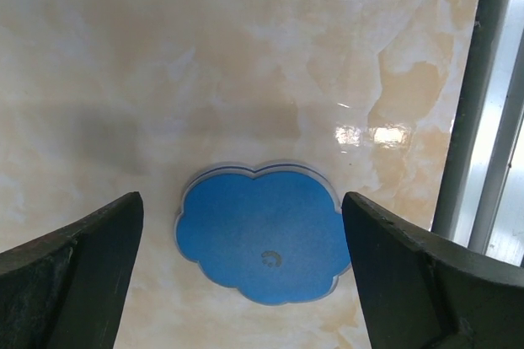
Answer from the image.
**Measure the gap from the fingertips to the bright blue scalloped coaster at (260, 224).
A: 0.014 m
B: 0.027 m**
B

